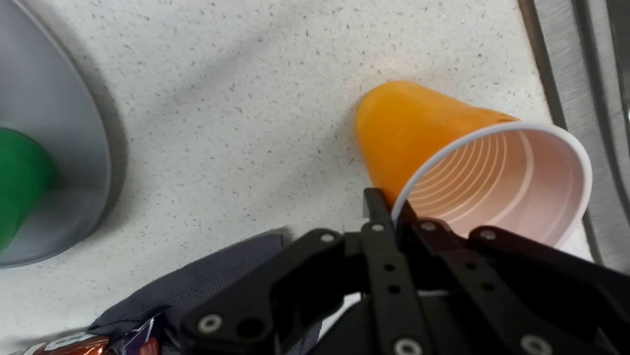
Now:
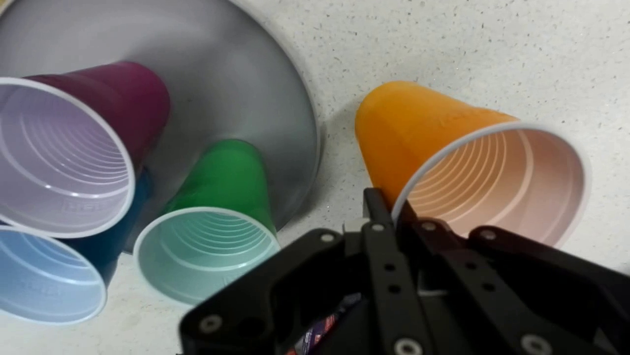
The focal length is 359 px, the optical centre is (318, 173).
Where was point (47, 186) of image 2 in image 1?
out of view
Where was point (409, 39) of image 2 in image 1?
[217, 36]
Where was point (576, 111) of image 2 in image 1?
hidden
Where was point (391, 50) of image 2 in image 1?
[196, 46]
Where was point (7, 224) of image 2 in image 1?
out of view
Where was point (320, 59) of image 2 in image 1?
[105, 44]
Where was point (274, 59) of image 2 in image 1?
[37, 35]
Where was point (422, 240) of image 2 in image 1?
on the gripper
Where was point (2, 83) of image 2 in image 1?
out of view
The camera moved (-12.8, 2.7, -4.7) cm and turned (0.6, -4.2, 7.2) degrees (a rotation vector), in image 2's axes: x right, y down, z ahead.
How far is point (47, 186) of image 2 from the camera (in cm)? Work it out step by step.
In image 1: out of view, so can't triangulate
Depth ~ 22.6 cm
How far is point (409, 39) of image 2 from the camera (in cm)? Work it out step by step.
In image 1: (217, 36)
Lens distortion: small
Without the rotation = (217, 36) rotated by (-0.6, 4.2, -7.2) degrees = (229, 55)
Shift in x = 229 - 409 = -180 px
Pixels from centre = 229 - 318 = -89 px
Depth = (focal length * move right - pixels from centre * move ahead) / shift = (359 * (-12.8) - (-89) * (-4.7)) / (-180) = (-4595.2 - 418.3) / (-180) = -5013.5 / (-180) = 27.9 cm
